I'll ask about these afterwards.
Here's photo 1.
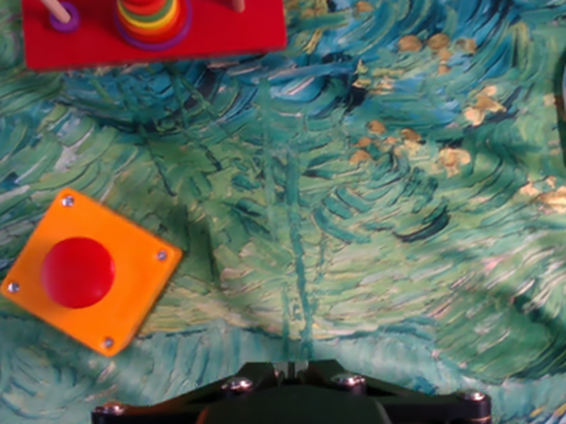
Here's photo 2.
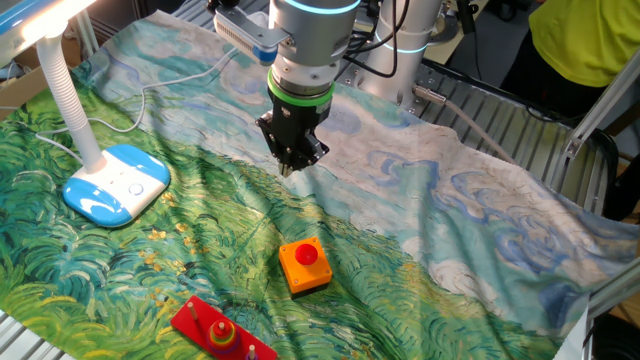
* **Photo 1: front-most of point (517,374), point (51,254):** point (51,254)
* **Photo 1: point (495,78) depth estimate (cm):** 44.5
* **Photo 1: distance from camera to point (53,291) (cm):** 34.5
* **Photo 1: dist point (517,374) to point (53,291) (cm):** 31.0
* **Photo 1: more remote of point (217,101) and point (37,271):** point (217,101)
